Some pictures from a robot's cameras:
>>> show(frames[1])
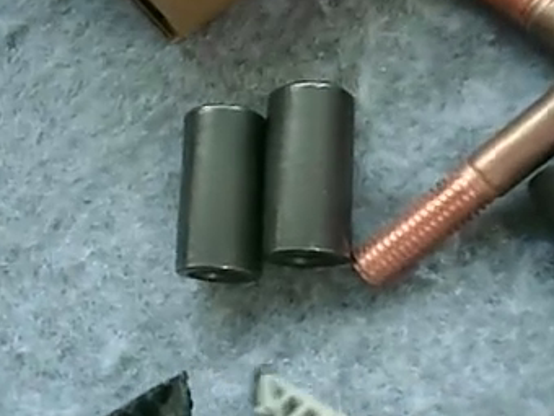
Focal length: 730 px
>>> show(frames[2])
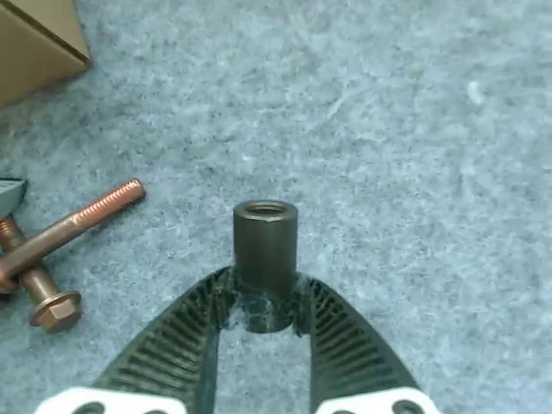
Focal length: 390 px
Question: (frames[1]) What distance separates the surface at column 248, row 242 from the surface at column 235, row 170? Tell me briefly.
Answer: 1.5 centimetres

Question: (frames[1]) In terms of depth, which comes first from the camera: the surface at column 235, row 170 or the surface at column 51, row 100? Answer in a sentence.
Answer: The nearer one is the surface at column 235, row 170.

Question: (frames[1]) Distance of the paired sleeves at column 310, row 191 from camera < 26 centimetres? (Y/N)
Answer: Y

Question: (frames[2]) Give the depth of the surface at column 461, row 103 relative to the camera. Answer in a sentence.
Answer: It's about 15.3 centimetres away.

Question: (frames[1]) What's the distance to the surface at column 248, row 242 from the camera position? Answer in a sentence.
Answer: It's about 14.7 centimetres away.

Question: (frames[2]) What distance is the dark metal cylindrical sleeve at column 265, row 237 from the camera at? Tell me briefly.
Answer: Maybe 10.6 centimetres.

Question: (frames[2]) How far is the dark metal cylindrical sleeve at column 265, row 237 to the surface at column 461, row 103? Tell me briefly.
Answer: About 10.0 centimetres, straight-line.

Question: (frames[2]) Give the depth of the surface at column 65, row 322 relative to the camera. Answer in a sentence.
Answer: It's about 16.2 centimetres away.

